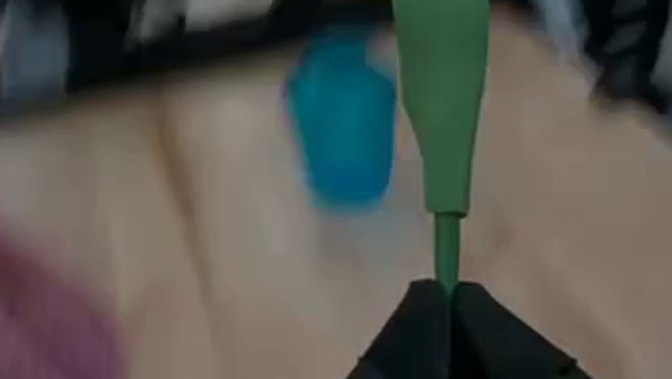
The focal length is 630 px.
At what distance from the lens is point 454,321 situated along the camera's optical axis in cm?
8.7

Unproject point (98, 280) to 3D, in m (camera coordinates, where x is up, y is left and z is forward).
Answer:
(-0.053, 0.137, 0.381)

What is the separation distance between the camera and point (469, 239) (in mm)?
373

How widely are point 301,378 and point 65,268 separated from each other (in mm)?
168

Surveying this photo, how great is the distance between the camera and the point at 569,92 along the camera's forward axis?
1.582ft

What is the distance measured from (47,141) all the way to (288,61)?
0.199 meters

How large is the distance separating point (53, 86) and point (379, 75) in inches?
11.71

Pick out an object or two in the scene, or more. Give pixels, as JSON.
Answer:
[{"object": "long leaf", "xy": [444, 24]}]

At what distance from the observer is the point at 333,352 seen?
323mm

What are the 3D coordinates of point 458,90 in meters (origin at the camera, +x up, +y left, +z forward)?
(0.016, -0.020, 0.100)

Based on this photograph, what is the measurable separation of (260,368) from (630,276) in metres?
0.207

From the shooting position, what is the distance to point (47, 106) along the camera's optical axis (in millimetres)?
524

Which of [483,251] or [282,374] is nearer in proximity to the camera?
[282,374]

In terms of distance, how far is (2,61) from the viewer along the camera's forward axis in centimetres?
54.6

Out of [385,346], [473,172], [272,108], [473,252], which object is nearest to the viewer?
[385,346]

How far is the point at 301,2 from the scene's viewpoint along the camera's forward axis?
1.779 ft

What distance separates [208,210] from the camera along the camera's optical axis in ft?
1.371

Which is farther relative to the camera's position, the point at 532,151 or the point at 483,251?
the point at 532,151
